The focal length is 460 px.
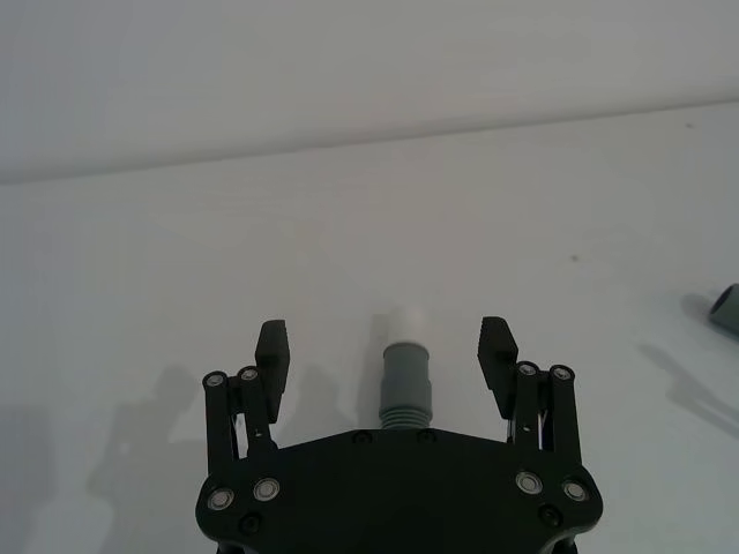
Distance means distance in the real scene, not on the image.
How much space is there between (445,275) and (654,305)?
0.490 feet

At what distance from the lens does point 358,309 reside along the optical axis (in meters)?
0.295

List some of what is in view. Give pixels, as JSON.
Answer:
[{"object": "grey cuff", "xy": [408, 375]}]

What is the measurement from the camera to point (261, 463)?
0.111 meters

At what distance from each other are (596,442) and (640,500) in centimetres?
3.1

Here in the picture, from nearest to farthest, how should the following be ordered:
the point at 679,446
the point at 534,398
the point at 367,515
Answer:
the point at 367,515 → the point at 534,398 → the point at 679,446

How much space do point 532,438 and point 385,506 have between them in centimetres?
5.1

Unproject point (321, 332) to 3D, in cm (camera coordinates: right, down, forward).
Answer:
(-3.1, 3.9, 28.1)

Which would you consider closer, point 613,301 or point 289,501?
point 289,501

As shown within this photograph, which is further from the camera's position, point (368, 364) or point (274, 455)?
point (368, 364)

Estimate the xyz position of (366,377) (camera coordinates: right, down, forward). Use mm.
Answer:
(-3, 63, 265)

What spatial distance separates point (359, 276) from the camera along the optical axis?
314mm

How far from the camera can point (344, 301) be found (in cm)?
29.9

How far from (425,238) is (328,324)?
10.9 centimetres

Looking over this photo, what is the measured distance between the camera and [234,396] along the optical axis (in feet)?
0.487

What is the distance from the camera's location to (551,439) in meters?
0.130

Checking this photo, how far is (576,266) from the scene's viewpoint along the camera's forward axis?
0.341m

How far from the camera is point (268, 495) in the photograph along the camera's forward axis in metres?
0.103
